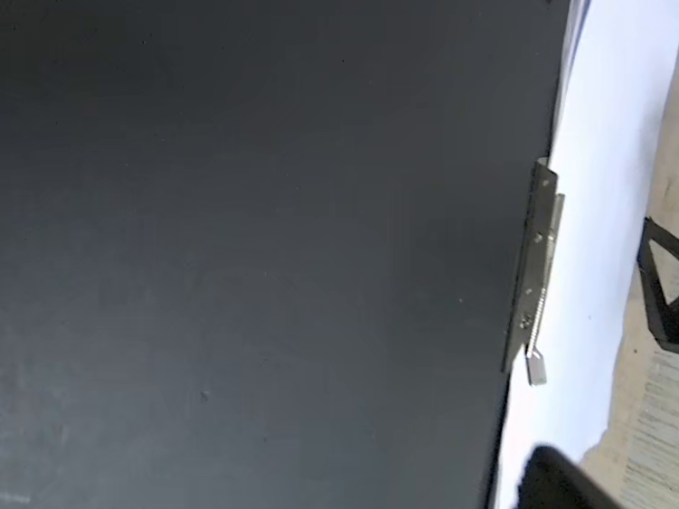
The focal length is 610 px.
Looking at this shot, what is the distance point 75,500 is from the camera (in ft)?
0.42

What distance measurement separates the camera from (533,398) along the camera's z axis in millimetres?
375

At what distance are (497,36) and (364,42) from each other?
8.8 cm

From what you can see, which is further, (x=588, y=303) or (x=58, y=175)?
(x=588, y=303)

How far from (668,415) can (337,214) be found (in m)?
0.71

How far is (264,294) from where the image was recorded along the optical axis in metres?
0.16

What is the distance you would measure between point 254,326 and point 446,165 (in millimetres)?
98

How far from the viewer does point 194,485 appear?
154 mm

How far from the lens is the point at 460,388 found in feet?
0.93

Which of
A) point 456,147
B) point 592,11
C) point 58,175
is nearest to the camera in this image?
point 58,175

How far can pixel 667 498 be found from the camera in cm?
77.3

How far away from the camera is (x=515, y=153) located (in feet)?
0.89

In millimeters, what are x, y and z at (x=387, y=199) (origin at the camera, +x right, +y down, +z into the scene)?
(13, -17, 192)

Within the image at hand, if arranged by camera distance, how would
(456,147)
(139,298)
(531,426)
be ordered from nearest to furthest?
(139,298)
(456,147)
(531,426)

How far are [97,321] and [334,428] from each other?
4.02 inches

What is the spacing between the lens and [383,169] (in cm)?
18.6

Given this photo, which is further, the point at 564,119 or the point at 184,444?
the point at 564,119

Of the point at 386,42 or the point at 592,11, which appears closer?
the point at 386,42

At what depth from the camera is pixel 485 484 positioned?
13.58 inches

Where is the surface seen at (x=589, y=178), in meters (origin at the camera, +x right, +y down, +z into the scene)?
(0.137, -0.044, 0.367)

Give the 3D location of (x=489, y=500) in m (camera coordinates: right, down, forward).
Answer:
(0.071, 0.112, 0.351)

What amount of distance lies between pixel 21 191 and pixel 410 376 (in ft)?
0.55

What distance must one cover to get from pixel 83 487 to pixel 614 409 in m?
0.56
